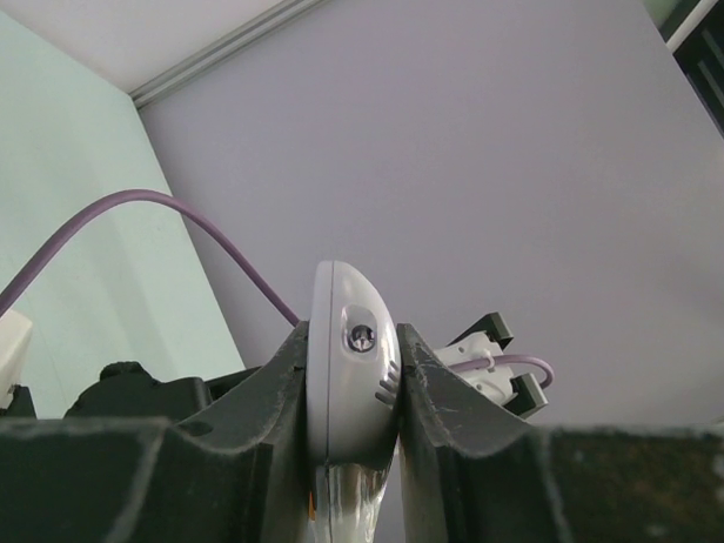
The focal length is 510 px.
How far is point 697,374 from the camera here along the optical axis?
82.6cm

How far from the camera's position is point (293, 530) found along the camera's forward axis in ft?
0.29

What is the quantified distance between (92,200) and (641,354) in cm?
89.9

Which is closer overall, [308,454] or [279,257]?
[308,454]

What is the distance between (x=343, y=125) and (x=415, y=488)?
93.9 centimetres

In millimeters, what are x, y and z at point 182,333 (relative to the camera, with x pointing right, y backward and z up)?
(-277, -781, -95)

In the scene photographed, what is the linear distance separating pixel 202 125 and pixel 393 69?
39.9 cm

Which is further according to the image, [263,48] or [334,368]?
[263,48]

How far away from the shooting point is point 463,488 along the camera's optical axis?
5.3cm

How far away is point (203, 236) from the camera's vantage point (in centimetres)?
99.4

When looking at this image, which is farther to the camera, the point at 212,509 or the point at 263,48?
the point at 263,48

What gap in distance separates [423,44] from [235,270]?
0.56m

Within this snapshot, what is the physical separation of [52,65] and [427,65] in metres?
0.64

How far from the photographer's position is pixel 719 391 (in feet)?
2.68

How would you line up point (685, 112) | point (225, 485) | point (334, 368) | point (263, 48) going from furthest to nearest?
1. point (263, 48)
2. point (685, 112)
3. point (334, 368)
4. point (225, 485)

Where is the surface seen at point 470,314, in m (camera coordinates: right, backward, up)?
(0.194, -0.901, -0.076)

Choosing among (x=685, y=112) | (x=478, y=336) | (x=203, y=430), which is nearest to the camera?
(x=203, y=430)

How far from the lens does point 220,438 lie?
7.0 centimetres

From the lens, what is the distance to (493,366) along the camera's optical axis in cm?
42.4

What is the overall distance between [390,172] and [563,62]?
366mm

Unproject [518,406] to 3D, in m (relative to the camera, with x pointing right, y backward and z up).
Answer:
(0.135, -0.433, -0.116)

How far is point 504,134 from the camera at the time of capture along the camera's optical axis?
0.92 metres

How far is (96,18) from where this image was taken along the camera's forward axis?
2.739 feet
